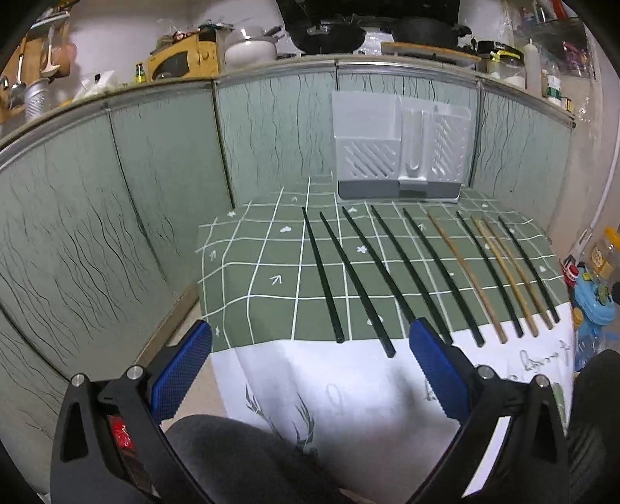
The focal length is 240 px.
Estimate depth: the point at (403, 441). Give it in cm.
The point at (403, 441) appears at a camera distance of 11.6 cm.
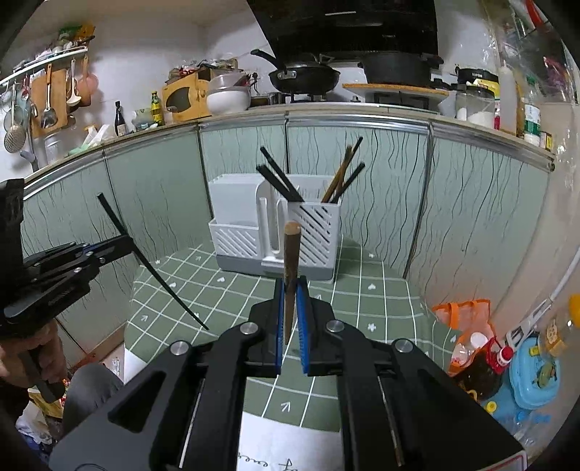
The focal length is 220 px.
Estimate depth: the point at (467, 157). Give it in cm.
The point at (467, 157) appears at a camera distance of 41.9 cm.
